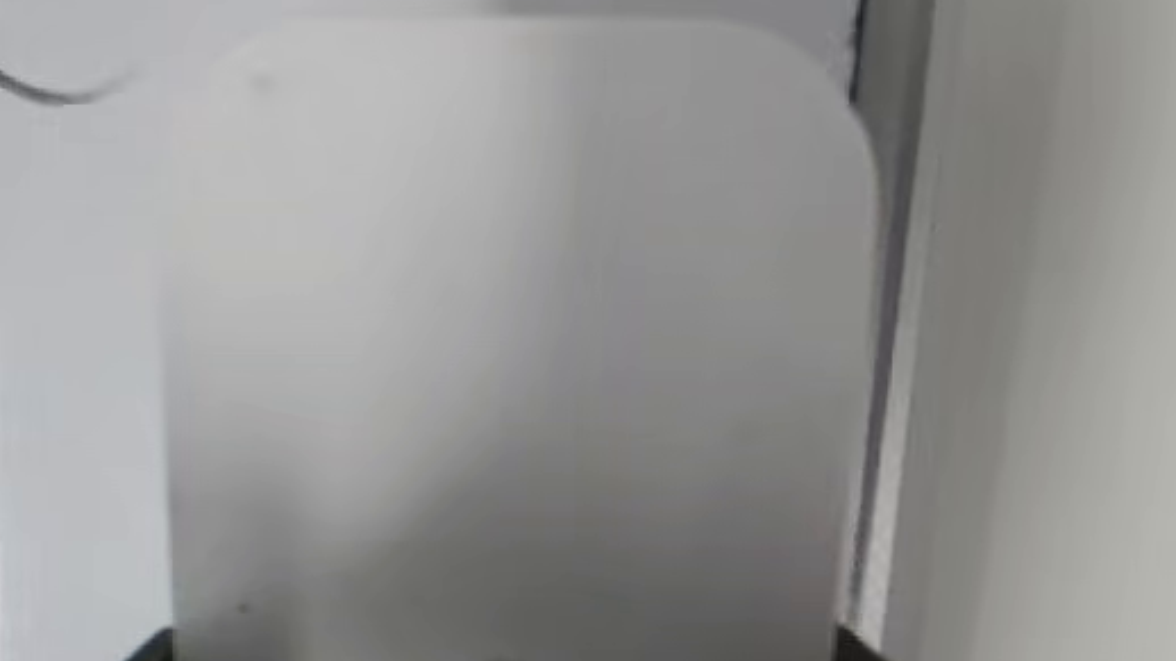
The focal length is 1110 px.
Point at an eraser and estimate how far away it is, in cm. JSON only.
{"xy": [511, 525], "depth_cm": 10.5}
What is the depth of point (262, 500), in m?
0.105
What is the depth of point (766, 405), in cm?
10.1
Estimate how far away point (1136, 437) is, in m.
0.224
